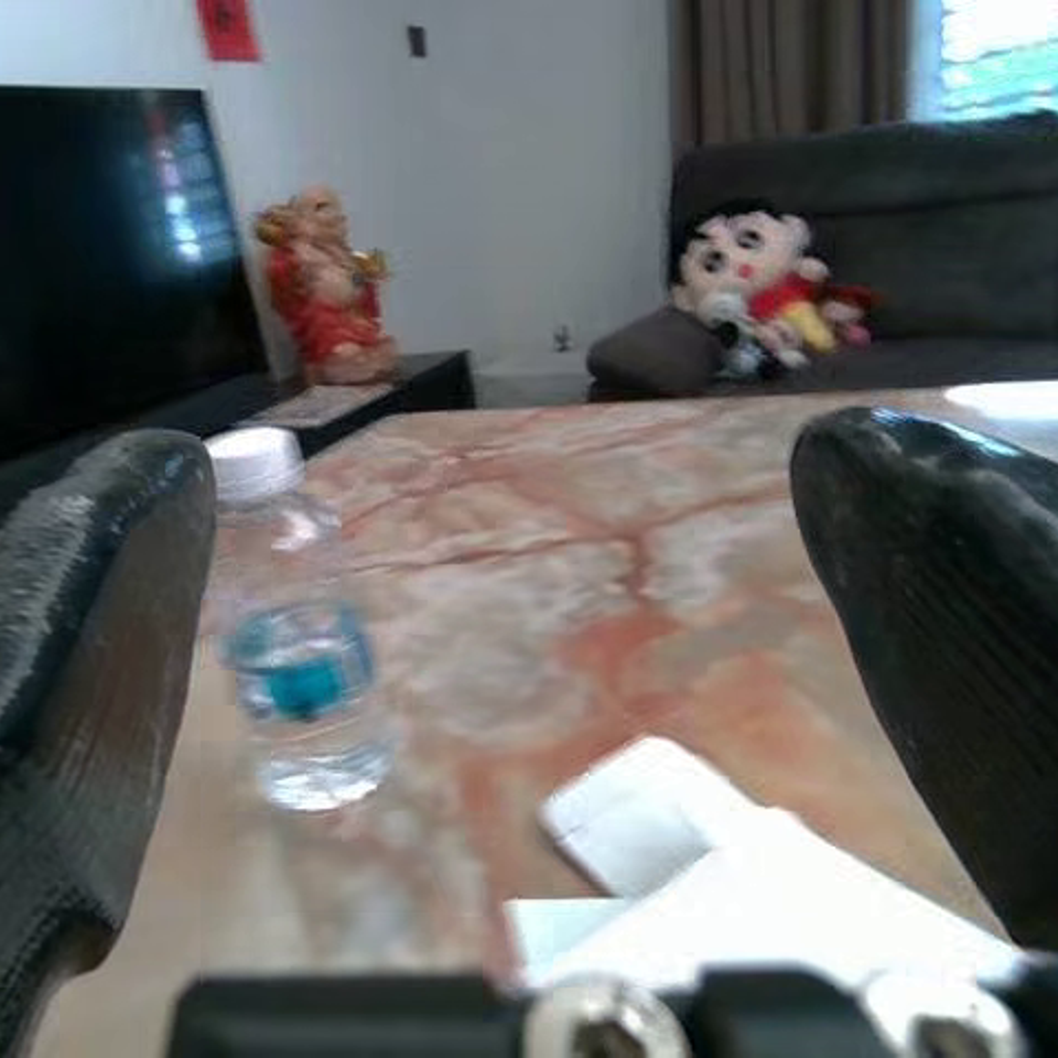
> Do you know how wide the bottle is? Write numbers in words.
Five centimetres.
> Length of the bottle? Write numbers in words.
Fourteen centimetres.
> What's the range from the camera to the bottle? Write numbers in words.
Twenty-nine centimetres.
